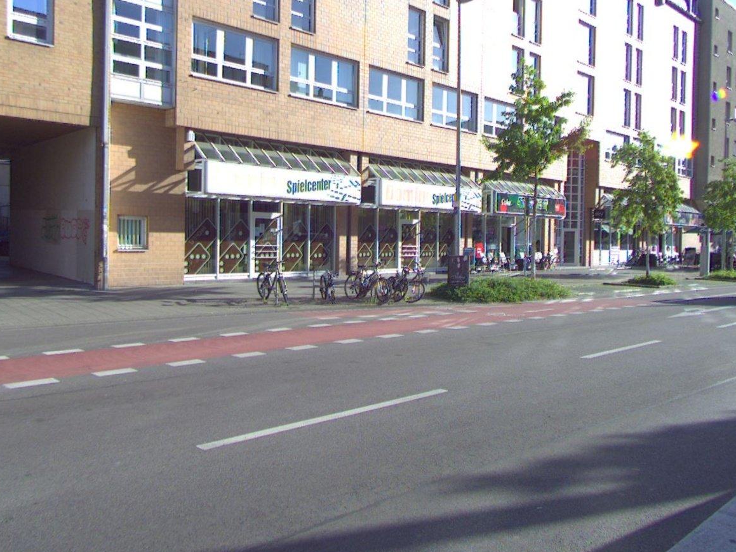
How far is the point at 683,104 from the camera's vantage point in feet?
153

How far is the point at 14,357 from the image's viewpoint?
792 cm

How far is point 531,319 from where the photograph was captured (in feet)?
44.1

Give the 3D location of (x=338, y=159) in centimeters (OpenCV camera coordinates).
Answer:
(-113, -413, 2308)

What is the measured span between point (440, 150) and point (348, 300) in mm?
12363

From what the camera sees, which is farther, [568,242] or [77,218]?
[568,242]

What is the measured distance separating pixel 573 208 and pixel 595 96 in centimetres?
626

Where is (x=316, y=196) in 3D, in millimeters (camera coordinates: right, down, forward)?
(-1802, -2657, 21651)

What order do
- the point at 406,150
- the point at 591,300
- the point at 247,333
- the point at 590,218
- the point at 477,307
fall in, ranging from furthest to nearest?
the point at 590,218, the point at 406,150, the point at 591,300, the point at 477,307, the point at 247,333

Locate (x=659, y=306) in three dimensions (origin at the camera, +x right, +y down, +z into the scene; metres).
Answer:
(7.49, 0.72, 17.33)

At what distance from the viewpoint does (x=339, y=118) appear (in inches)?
900

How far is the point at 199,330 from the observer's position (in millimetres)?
10844

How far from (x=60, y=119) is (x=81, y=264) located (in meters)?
4.07

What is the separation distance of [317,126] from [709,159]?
126ft

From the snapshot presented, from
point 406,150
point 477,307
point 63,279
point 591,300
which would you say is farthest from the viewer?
point 406,150

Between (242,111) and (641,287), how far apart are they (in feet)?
53.6

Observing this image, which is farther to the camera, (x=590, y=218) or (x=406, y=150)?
(x=590, y=218)

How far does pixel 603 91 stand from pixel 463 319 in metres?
29.2

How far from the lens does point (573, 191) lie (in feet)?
126

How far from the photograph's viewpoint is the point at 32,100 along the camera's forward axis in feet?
49.6

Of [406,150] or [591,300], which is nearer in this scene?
[591,300]

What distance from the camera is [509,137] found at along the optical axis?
69.5 ft

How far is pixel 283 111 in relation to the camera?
68.8 feet
